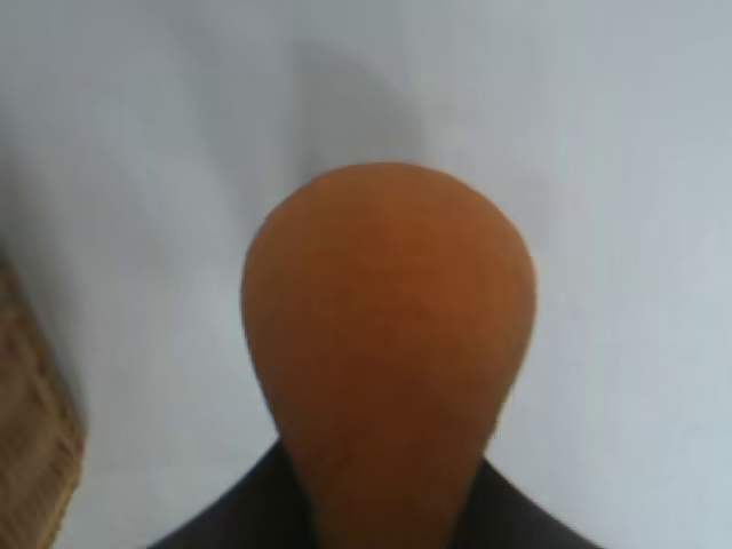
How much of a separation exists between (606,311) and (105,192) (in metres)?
0.171

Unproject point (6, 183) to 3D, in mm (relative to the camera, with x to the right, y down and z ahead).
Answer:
(-128, -27, 209)

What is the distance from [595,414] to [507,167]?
9.0cm

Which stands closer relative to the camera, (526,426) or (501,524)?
(501,524)

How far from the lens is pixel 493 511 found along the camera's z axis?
0.072m

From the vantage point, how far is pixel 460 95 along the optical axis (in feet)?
0.567

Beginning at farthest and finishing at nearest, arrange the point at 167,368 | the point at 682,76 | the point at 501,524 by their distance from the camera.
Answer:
the point at 167,368
the point at 682,76
the point at 501,524

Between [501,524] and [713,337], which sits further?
[713,337]

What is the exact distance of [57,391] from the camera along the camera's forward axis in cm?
22.2

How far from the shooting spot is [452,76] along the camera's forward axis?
171 mm

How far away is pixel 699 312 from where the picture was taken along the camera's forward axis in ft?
0.599

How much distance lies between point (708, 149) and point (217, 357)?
0.173 m

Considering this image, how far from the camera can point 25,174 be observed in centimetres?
20.7

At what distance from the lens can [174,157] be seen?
19.5cm

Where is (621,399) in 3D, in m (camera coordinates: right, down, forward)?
(0.083, 0.046, 0.196)

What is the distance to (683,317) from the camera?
0.184 metres

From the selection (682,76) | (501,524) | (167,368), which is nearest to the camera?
(501,524)

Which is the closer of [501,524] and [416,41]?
[501,524]

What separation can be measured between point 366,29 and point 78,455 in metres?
0.190

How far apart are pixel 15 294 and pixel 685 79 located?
0.227 metres

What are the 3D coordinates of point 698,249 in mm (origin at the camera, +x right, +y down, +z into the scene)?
(98, -3, 176)

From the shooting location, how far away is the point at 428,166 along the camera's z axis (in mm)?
181

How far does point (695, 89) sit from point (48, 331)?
0.765ft
